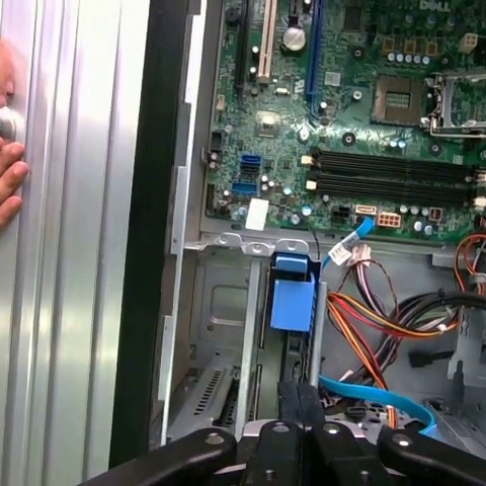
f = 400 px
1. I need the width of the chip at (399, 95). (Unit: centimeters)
4.1
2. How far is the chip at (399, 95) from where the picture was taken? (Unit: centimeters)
34.3
